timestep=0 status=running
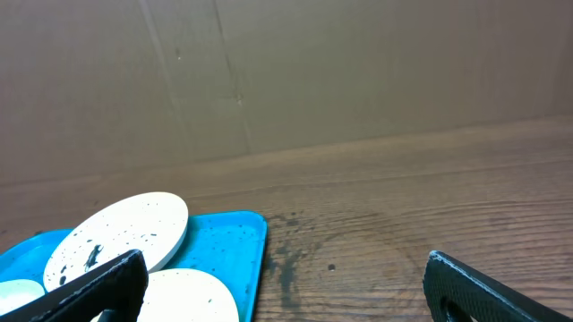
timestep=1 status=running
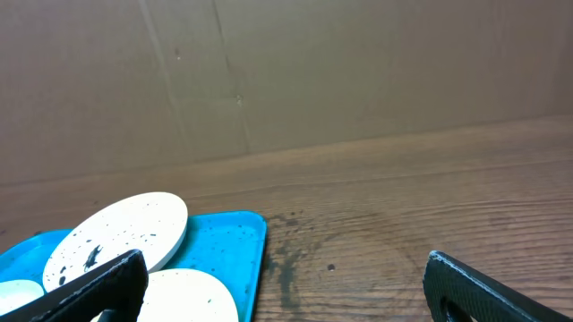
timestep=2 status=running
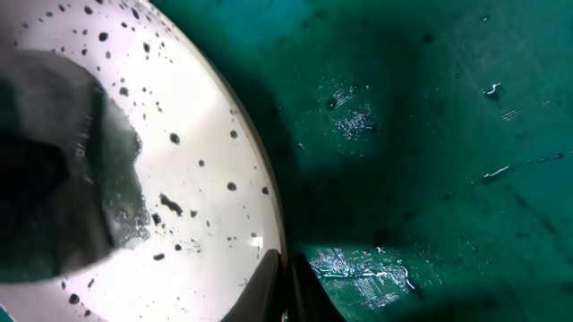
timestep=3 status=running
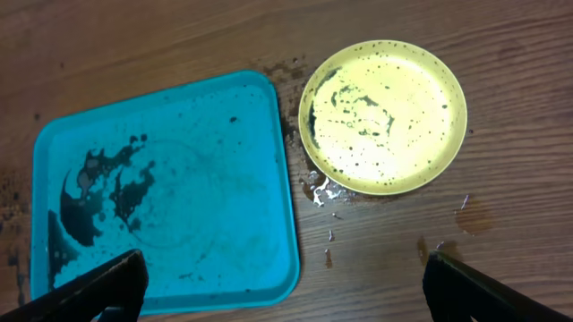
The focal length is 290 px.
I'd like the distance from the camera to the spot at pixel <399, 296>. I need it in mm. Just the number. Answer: 322
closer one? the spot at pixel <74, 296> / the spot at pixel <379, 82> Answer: spot at pixel <74, 296>
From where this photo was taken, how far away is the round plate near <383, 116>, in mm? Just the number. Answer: 345
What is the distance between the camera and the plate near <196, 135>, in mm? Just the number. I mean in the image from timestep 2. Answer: 104
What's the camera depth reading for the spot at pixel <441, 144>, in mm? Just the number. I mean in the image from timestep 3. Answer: 325
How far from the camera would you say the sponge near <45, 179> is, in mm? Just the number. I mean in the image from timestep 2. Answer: 112
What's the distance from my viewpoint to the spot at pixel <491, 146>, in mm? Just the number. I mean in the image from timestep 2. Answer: 79
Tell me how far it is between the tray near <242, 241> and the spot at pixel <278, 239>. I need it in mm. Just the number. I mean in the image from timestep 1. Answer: 49
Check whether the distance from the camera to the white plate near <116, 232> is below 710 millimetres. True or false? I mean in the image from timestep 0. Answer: true
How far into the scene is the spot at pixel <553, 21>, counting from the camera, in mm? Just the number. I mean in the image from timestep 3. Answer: 328
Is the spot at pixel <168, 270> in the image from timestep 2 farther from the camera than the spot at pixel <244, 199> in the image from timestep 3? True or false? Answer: false
